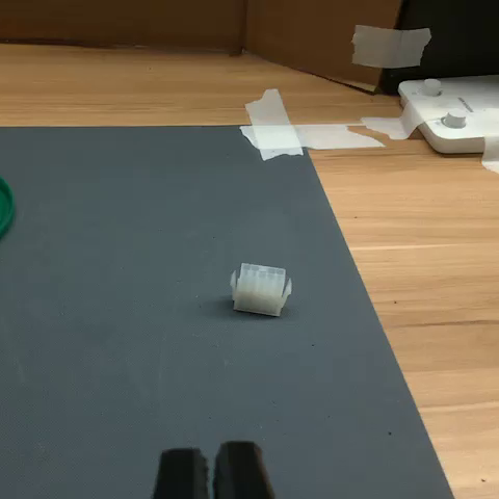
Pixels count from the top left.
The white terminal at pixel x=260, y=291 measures 3.0 cm across.
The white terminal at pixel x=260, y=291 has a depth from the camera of 32.1 cm.
